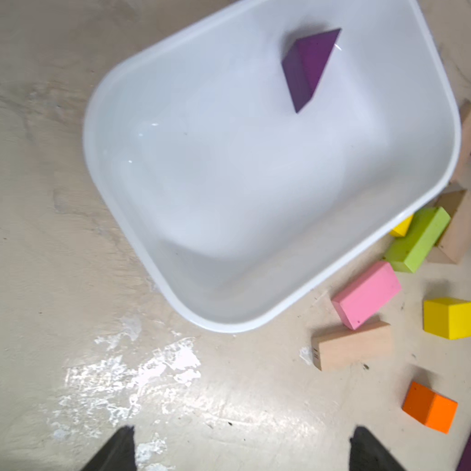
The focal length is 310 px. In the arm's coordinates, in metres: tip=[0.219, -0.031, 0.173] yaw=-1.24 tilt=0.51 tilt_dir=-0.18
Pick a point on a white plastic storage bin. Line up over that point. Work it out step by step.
White plastic storage bin: pixel (248, 193)
Spot straight below the gripper: (192, 327)
Error right in the image ~ 0.045 m
Error up in the image ~ 0.102 m
Image right, in the arm's axes = (cos(yaw), sin(yaw)) = (cos(-1.24), sin(-1.24)) = (0.325, -0.946)
Image up, in the arm's axes = (-sin(yaw), cos(yaw)) = (0.946, 0.325)
Move = error right * image right + error up * image up = 0.045 * (0.325, -0.946) + 0.102 * (0.946, 0.325) = (0.111, -0.009) m
Goal = tip + move = (0.219, -0.031) + (0.111, -0.009) = (0.330, -0.040) m
Distance to move = sqrt(0.111**2 + (-0.009)**2) = 0.111 m
Already lined up (within 0.02 m)? 0.111 >= 0.02, so no
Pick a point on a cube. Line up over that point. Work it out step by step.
Cube: pixel (449, 315)
Spot straight below the gripper: (192, 327)
Error right in the image ~ 0.226 m
Error up in the image ~ 0.004 m
Image right, in the arm's axes = (cos(yaw), sin(yaw)) = (cos(-1.24), sin(-1.24)) = (0.325, -0.946)
Image up, in the arm's axes = (-sin(yaw), cos(yaw)) = (0.946, 0.325)
Move = error right * image right + error up * image up = 0.226 * (0.325, -0.946) + 0.004 * (0.946, 0.325) = (0.077, -0.212) m
Goal = tip + move = (0.219, -0.031) + (0.077, -0.212) = (0.296, -0.243) m
Distance to move = sqrt(0.077**2 + (-0.212)**2) = 0.226 m
Already lined up (within 0.02 m)? 0.226 >= 0.02, so no
